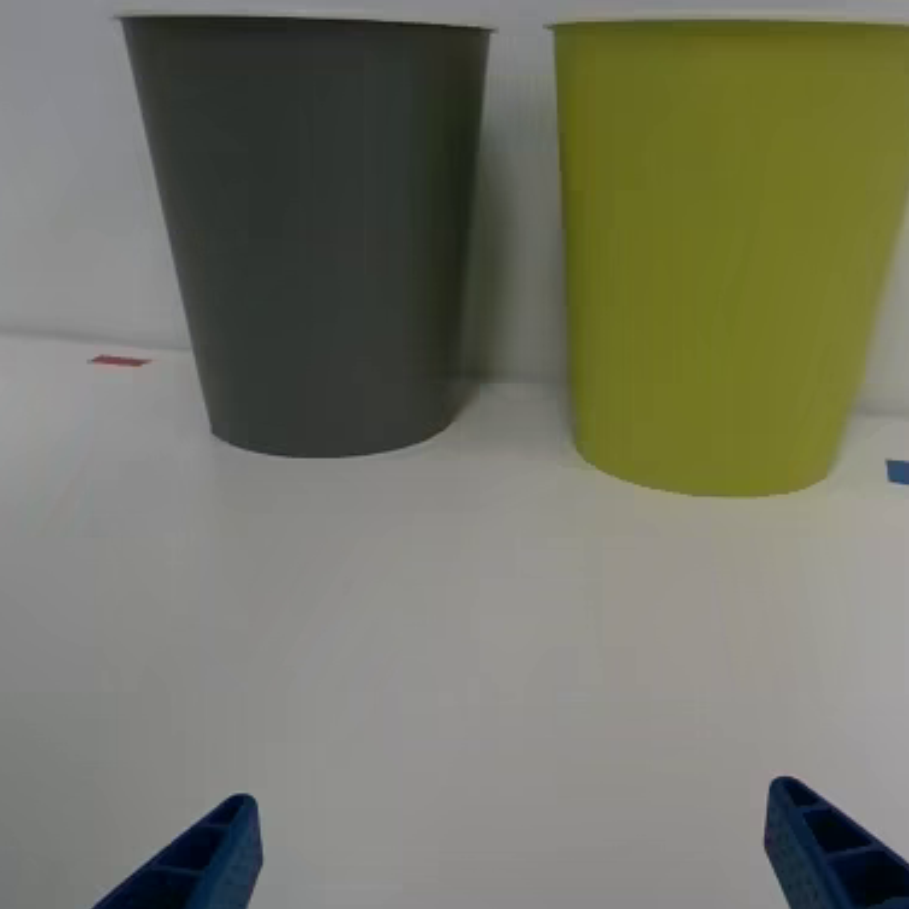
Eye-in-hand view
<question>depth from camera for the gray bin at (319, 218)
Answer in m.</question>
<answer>Approx. 0.485m.</answer>
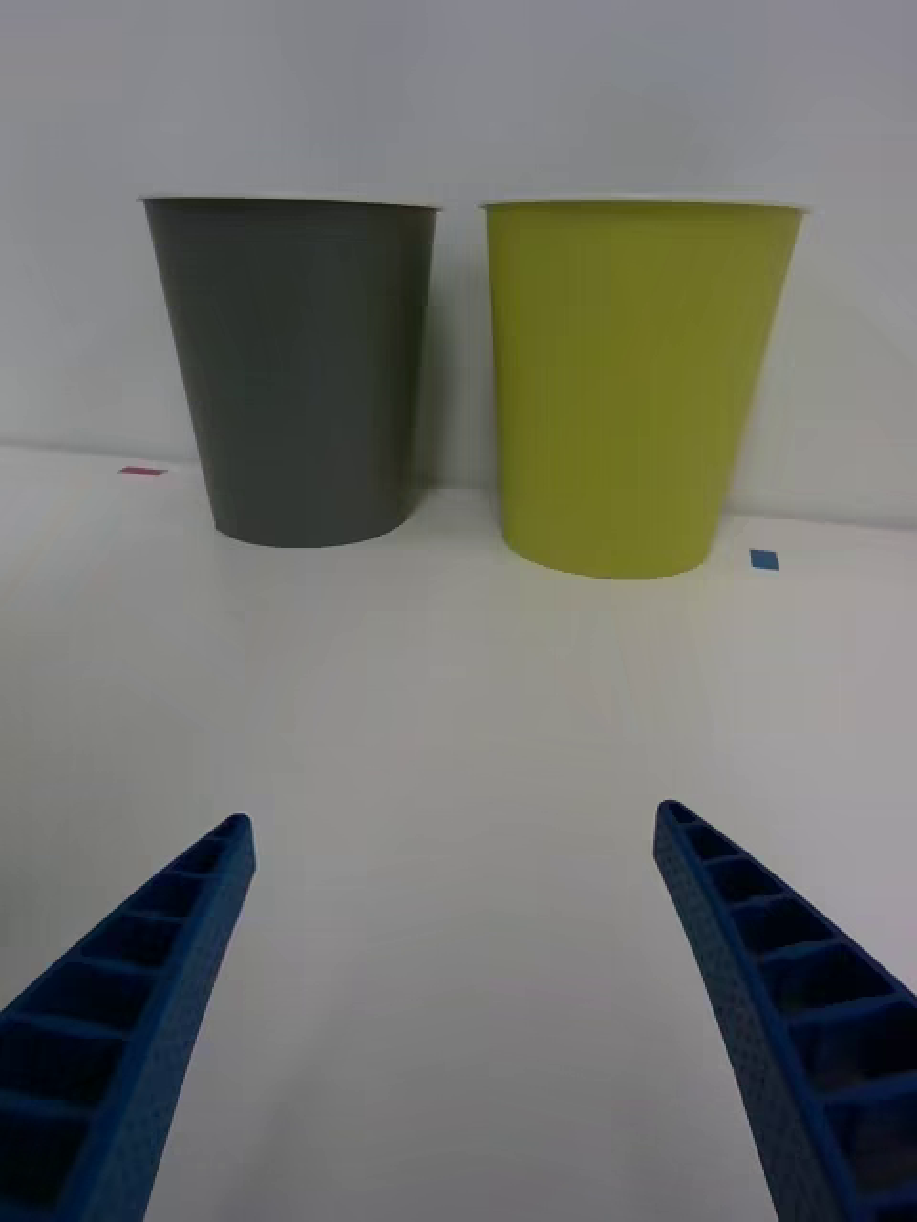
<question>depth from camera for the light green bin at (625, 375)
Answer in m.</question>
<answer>Approx. 0.449m.</answer>
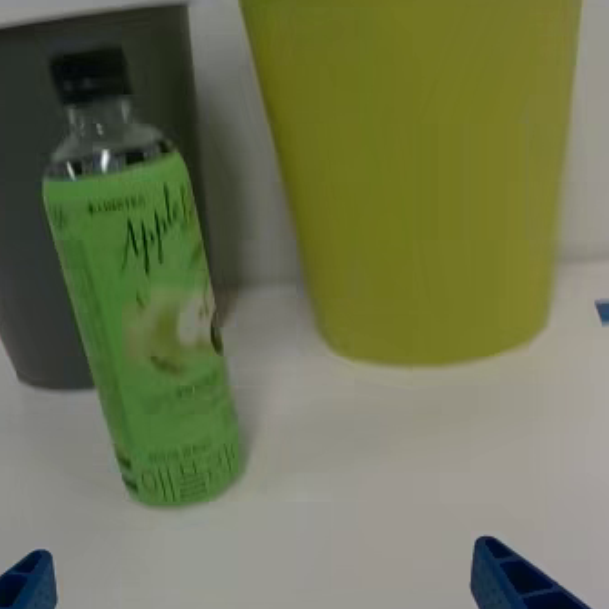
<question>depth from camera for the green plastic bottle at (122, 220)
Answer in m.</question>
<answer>Approx. 0.284m.</answer>
